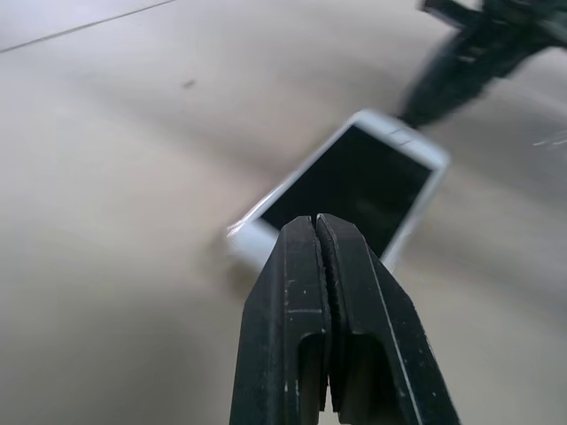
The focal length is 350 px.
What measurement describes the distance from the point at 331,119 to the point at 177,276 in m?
0.127

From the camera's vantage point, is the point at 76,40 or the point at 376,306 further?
the point at 76,40

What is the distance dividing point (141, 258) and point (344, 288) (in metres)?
0.080

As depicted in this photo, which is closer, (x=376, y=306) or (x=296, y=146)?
(x=376, y=306)

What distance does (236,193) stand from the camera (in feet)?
0.481

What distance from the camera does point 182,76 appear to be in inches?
7.65

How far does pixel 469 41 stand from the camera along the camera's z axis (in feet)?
0.610

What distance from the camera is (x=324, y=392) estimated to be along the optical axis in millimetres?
64

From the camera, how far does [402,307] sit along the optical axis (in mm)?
63

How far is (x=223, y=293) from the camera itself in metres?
0.115

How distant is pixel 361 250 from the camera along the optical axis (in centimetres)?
7.2

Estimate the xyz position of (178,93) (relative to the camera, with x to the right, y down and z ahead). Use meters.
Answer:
(-0.055, -0.064, 0.184)

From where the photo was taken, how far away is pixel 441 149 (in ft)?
0.679

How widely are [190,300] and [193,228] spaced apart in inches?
1.22

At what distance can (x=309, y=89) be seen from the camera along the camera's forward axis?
0.701ft

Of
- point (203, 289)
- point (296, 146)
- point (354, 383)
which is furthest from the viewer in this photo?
point (296, 146)

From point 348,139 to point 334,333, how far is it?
0.143 metres

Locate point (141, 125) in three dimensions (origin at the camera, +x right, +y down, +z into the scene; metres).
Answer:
(-0.066, -0.041, 0.161)

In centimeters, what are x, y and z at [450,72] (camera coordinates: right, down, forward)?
(9.1, -7.7, 18.8)

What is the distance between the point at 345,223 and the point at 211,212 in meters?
0.069

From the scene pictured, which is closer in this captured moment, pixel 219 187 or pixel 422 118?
pixel 219 187

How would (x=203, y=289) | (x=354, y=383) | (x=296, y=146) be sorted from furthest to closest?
(x=296, y=146) > (x=203, y=289) > (x=354, y=383)

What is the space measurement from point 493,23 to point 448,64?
2.8 centimetres
